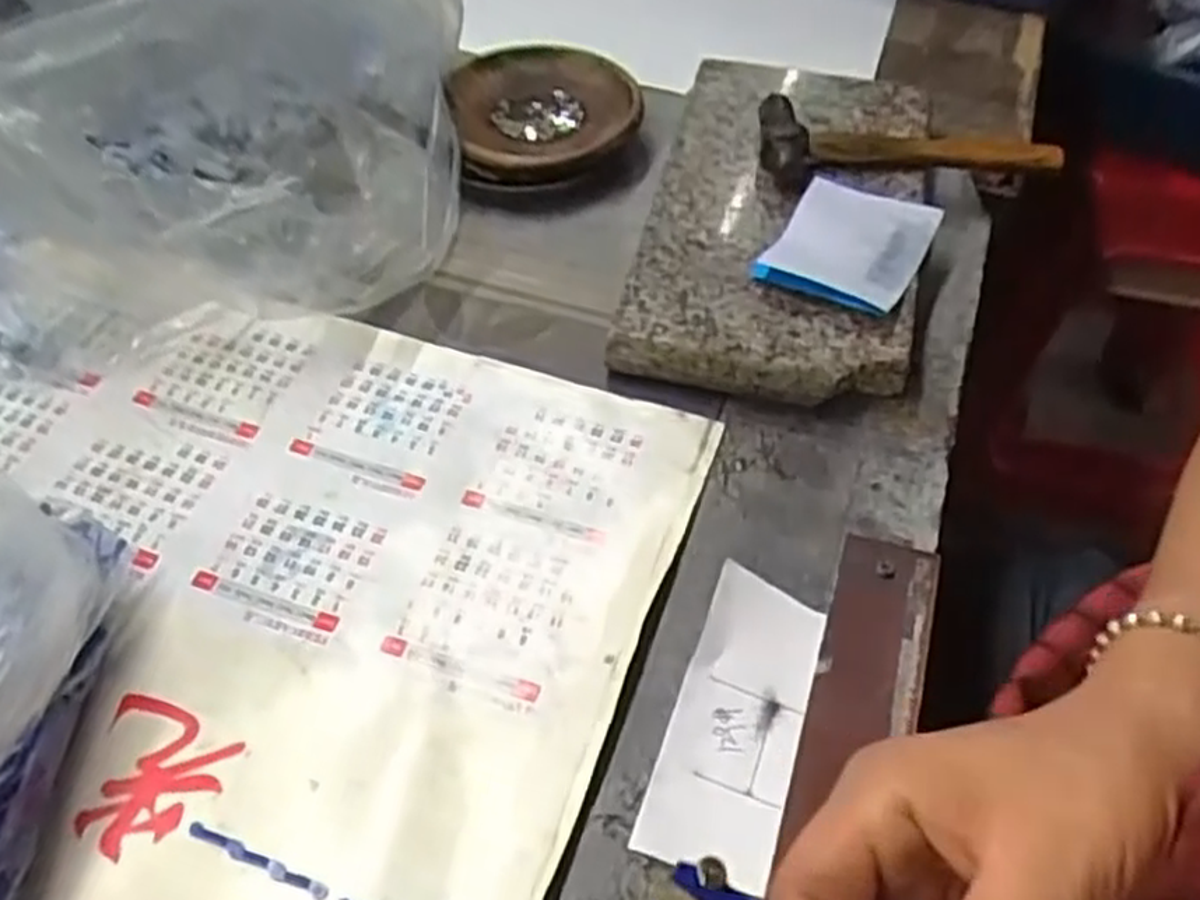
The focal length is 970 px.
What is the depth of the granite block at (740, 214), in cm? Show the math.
Edge pixels: (796, 70), (753, 398)
Real size across the view ≈ 16.8 cm
Size in the image = √((796 − 753)² + (398 − 70)²) = 331 px
Distance from the camera = focal length × real size ÷ size in the image = 970 × 16.8 ÷ 331 = 49.2 cm
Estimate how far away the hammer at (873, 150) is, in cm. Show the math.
Edge pixels: (758, 109), (1062, 167)
Real size across the view ≈ 16.0 cm
Size in the image = √((1062 − 758)² + (167 − 109)²) = 309 px
Distance from the camera = focal length × real size ÷ size in the image = 970 × 16.0 ÷ 309 = 50.2 cm
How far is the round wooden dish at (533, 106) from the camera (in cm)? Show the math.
Edge pixels: (451, 112), (644, 112)
Real size across the view ≈ 10.9 cm
Size in the image = 644 − 451 = 193 px
Distance from the camera = focal length × real size ÷ size in the image = 970 × 10.9 ÷ 193 = 54.8 cm
